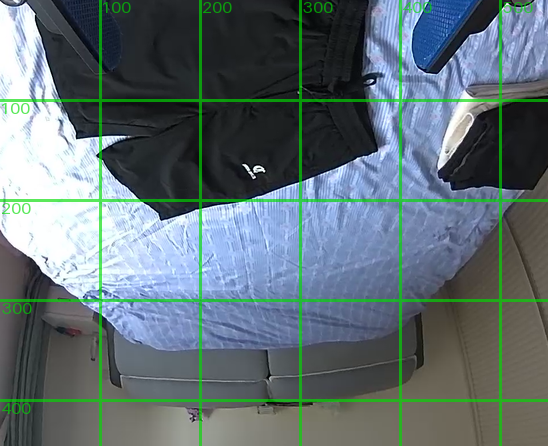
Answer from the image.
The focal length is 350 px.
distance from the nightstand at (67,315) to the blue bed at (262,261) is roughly 5.1 feet
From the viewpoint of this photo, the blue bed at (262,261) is 3.4 feet away.
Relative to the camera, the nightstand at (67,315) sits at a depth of 6.1 feet.
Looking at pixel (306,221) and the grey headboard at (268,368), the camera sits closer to pixel (306,221).
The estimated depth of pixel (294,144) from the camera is 2.0 feet.
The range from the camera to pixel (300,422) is 6.2 feet.
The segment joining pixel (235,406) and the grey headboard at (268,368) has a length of 1.0 feet.
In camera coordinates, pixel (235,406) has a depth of 6.0 feet.
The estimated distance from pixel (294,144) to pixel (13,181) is 2.2 feet.
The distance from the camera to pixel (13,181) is 2.2 feet.
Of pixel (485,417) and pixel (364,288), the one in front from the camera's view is pixel (364,288).
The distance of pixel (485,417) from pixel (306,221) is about 6.5 feet.
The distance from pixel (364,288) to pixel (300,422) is 3.8 feet.
